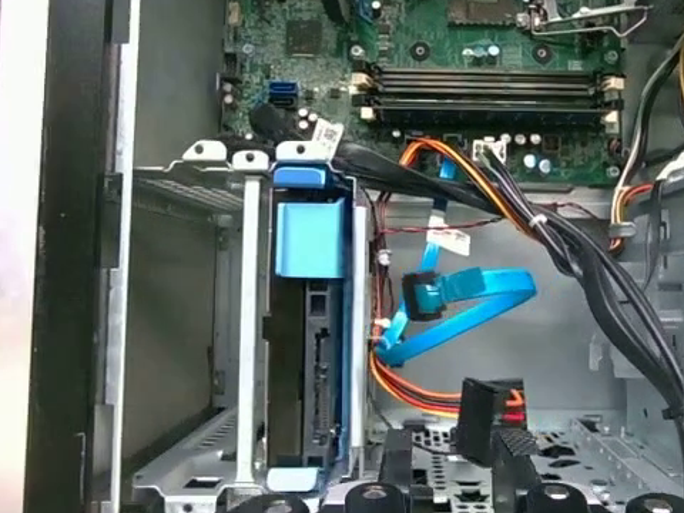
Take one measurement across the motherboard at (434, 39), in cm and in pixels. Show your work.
Real size ~ 24.1 cm
Opposite edges: (225, 39), (619, 39)
Size in the image = 619 - 225 = 394 px
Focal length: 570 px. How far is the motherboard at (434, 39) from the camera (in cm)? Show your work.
Depth = focal length * real size / size in the image = 570 * 24.1 / 394 = 34.9 cm
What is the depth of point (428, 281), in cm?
28.8
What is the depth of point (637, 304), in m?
0.25
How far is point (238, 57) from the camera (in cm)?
34.0
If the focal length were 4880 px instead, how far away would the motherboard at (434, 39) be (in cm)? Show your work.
Depth = focal length * real size / size in the image = 4880 * 24.1 / 394 = 298.5 cm
